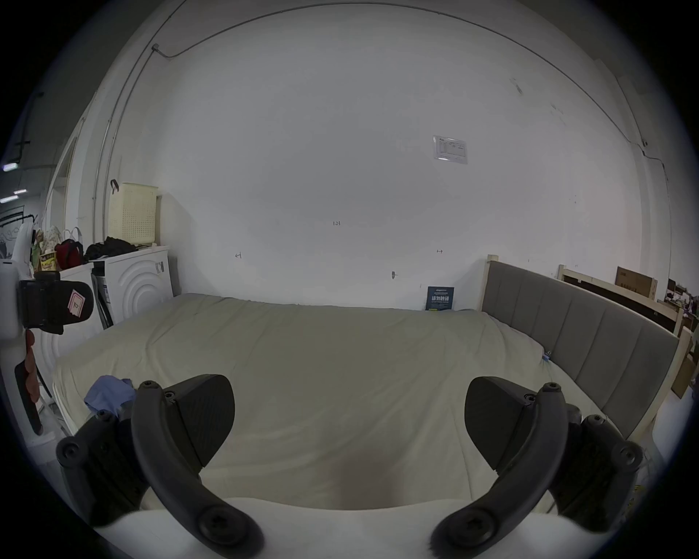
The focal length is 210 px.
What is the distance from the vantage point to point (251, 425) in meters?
0.359

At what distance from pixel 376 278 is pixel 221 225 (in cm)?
107.1

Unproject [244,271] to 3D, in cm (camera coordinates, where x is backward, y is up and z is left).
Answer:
(-123.3, 5.3, 68.6)

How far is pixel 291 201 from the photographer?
3.694 feet

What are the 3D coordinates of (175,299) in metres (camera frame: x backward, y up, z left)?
(-1.020, -0.125, 1.124)

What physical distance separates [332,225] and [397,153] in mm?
577

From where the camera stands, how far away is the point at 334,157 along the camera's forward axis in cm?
105.8

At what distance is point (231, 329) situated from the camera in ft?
2.562

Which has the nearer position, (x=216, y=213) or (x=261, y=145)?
(x=261, y=145)

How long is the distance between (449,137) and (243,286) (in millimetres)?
1635

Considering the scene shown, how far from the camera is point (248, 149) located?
41.64 inches

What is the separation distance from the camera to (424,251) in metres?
1.150

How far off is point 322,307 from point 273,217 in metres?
0.606

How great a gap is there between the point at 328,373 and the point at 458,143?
140.4cm

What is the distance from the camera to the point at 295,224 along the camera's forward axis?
115.4 cm

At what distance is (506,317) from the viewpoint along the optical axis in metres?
0.830

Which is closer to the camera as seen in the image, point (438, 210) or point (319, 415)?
point (319, 415)

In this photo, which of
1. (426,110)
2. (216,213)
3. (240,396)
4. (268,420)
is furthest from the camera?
(216,213)

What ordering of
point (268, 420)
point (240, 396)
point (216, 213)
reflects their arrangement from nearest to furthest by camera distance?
1. point (268, 420)
2. point (240, 396)
3. point (216, 213)

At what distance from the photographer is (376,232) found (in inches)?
44.93

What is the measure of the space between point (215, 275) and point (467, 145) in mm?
1885

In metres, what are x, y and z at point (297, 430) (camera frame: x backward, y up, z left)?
(-0.367, -0.331, 0.114)
